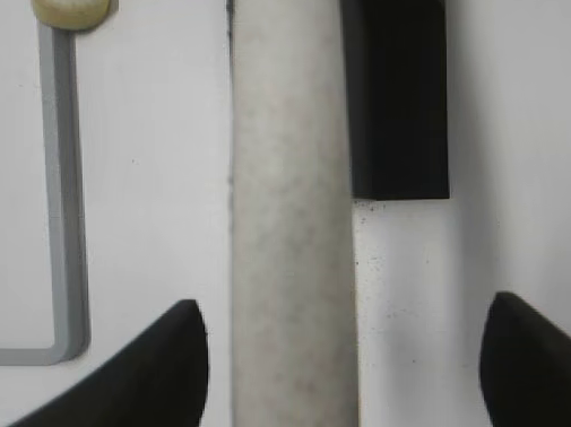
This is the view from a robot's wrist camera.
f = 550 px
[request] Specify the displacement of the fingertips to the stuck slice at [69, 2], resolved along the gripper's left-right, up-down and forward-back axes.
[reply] 11 cm to the left, 6 cm up and 16 cm forward
